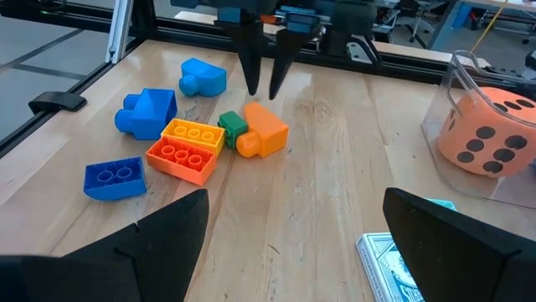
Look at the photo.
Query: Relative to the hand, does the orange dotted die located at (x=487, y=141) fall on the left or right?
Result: The orange dotted die located at (x=487, y=141)? right.
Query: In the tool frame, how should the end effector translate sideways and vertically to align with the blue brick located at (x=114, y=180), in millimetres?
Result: The gripper should go 152 mm to the left and 55 mm down.
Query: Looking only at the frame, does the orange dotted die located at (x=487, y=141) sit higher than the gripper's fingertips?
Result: Yes.
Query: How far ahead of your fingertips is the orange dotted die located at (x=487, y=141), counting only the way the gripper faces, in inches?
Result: Around 7 in forward.
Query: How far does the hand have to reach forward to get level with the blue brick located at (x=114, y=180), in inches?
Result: That'd be 5 in.
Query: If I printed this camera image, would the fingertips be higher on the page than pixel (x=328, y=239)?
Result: Yes.
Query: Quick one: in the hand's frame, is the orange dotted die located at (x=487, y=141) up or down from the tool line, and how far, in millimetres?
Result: It's 37 mm down.
